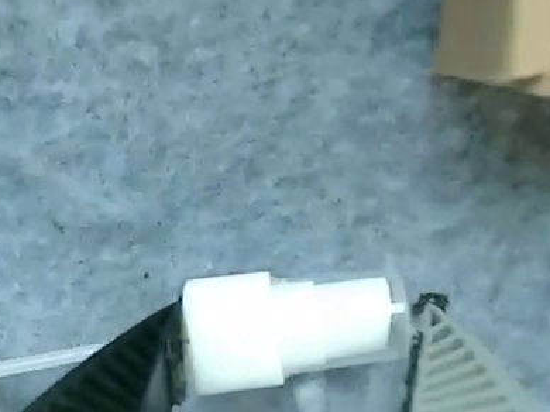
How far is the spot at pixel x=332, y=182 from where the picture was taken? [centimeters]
I'd estimate 13 cm.
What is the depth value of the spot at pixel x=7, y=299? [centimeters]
It's roughly 14 cm from the lens.
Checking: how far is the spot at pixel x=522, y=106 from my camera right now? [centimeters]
Its depth is about 13 cm.
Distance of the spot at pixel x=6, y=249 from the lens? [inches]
Close to 5 in.
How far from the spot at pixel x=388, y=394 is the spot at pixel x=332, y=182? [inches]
Just about 2 in.
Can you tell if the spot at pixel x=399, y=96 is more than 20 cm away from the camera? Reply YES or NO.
NO
